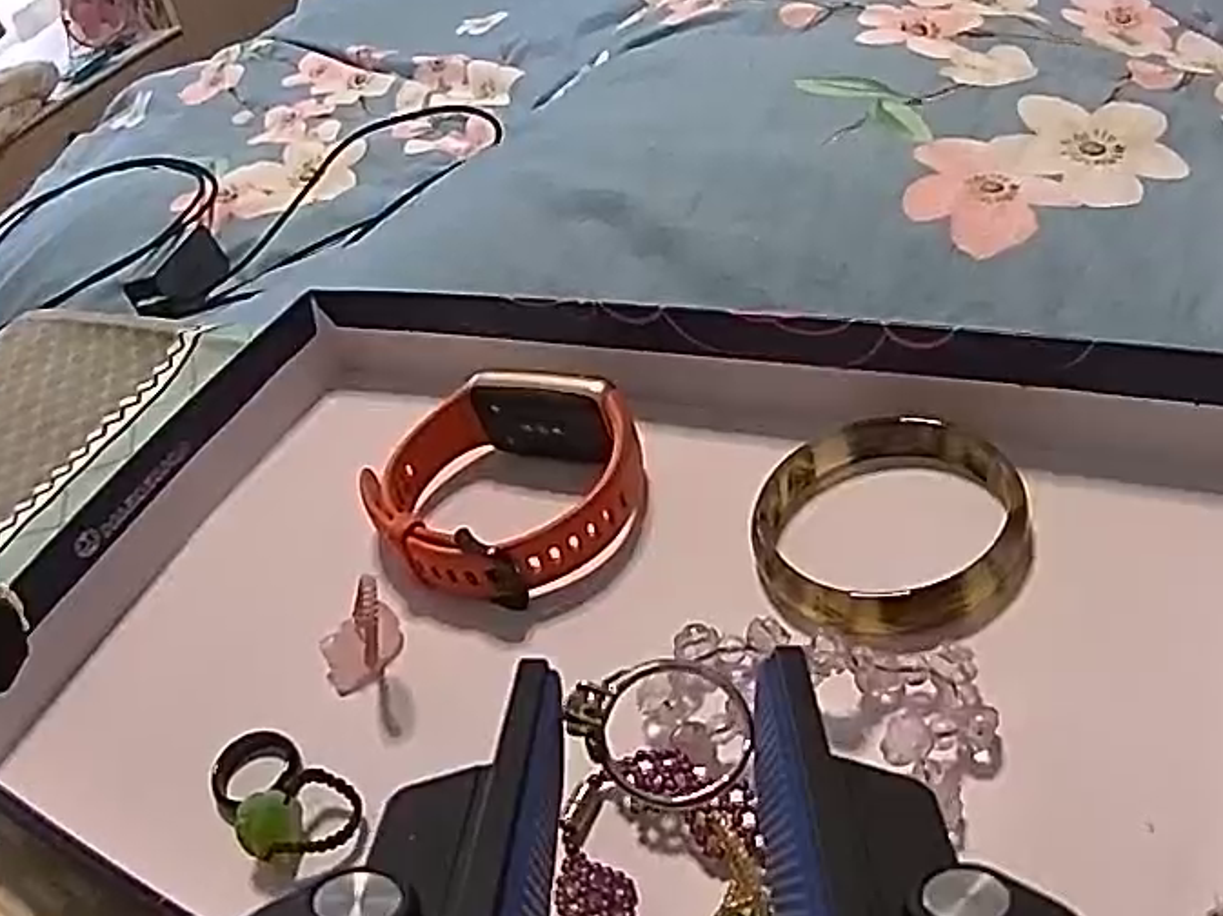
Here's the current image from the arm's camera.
<question>one word, left or right: which side of the green stone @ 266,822 is the red smartwatch on in the picture?</question>
<answer>Right.</answer>
<question>Judging by the photo, is the green stone more to the left or more to the right than the tray @ 1165,673?</question>
<answer>Left.</answer>
<question>is the red smartwatch too wide for a gripper opening of 0.05 m? Return a boolean.</question>
<answer>True</answer>
<question>The red smartwatch doesn't move. Which direction in the frame, up or down, does the tray @ 1165,673 have to travel to reach it?</question>
<answer>Up.</answer>
<question>which way does the tray @ 1165,673 move in the image to get to the green stone, up or down?</question>
<answer>Down.</answer>
